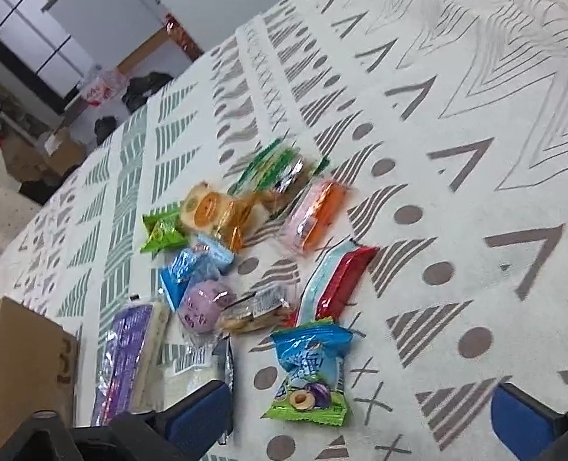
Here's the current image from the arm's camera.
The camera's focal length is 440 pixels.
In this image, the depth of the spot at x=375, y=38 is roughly 371 millimetres.
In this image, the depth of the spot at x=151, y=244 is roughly 371 millimetres.
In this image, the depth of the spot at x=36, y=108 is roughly 2910 millimetres.
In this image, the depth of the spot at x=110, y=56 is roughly 2462 millimetres.
